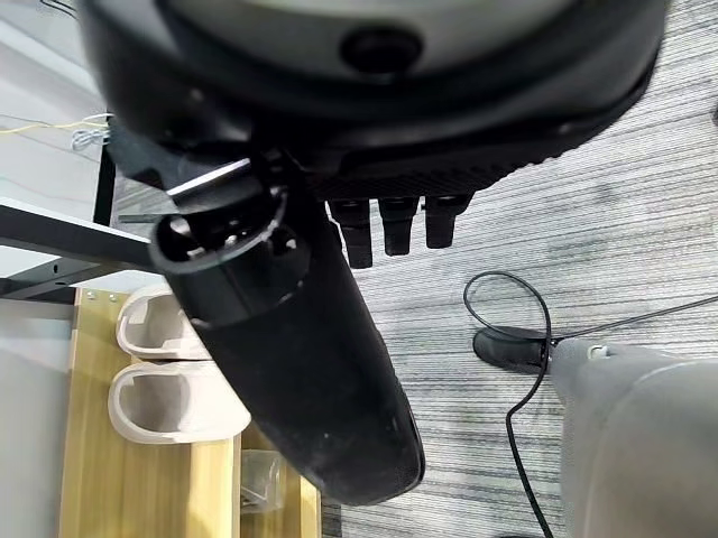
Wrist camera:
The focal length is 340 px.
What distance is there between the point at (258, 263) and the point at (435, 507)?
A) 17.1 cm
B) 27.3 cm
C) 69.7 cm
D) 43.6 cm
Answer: C
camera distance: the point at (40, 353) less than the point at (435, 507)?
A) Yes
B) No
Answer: A
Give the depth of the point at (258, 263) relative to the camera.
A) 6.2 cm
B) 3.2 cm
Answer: A
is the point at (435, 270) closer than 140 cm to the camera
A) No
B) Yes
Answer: B
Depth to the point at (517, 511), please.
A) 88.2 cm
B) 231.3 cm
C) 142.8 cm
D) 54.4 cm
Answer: D
